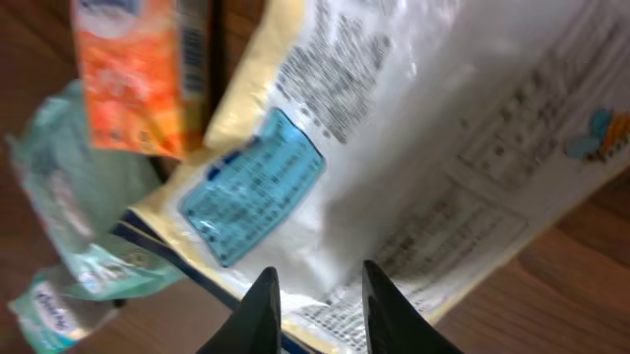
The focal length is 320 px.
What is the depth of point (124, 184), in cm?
16.5
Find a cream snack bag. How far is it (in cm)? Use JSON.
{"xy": [418, 131], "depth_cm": 10.7}
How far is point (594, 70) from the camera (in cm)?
9.5
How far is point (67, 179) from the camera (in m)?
0.153
